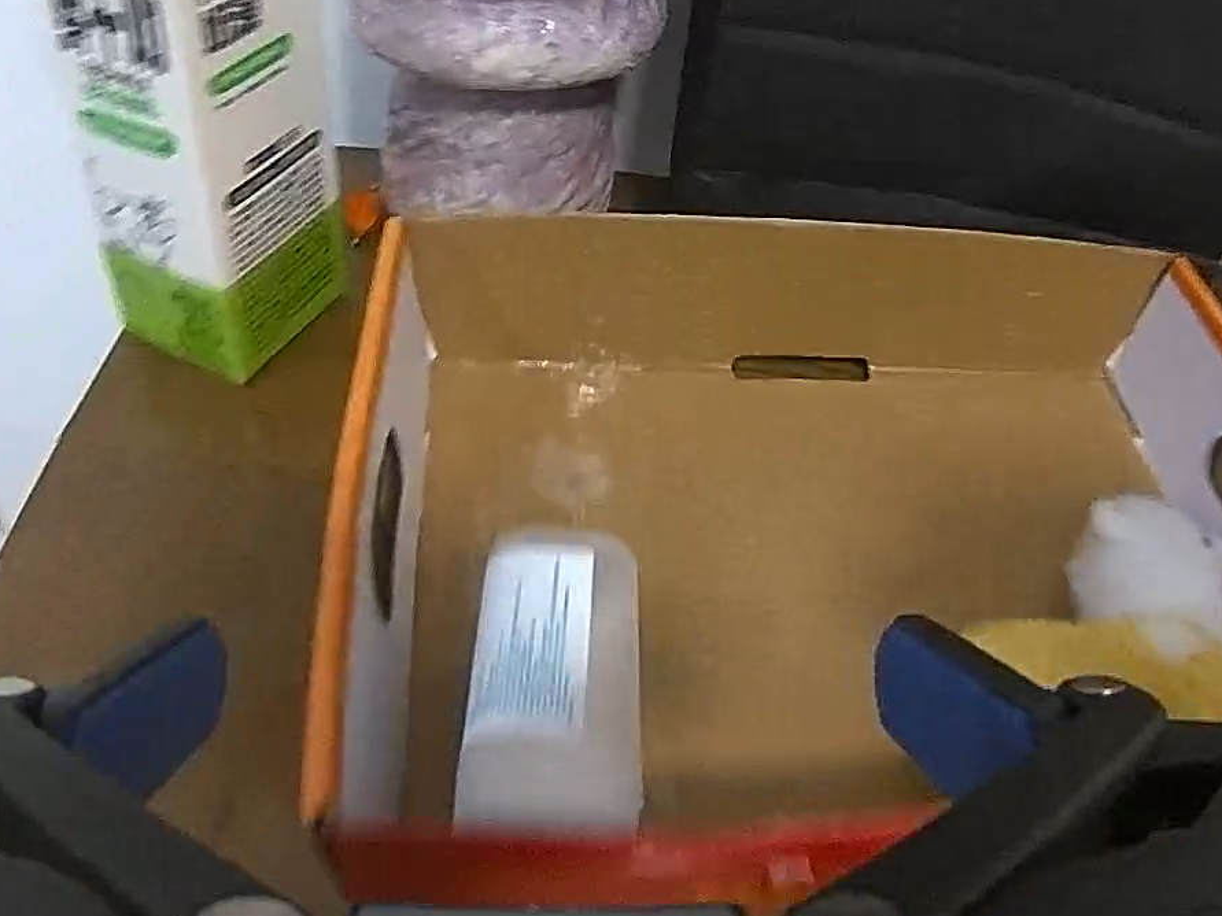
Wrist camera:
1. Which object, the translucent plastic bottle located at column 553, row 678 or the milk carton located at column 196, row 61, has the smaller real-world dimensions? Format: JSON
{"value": "translucent plastic bottle"}
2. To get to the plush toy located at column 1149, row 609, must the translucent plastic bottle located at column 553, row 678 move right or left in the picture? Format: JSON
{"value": "right"}
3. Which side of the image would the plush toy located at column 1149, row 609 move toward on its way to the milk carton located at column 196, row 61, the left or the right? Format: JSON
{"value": "left"}
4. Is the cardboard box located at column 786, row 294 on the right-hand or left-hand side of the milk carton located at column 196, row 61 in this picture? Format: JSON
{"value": "right"}
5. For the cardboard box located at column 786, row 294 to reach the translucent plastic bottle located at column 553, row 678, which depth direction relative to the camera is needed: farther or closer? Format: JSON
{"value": "closer"}
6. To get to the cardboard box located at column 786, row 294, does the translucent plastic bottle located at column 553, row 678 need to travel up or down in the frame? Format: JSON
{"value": "up"}
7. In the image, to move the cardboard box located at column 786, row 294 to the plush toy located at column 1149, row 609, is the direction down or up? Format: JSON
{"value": "down"}
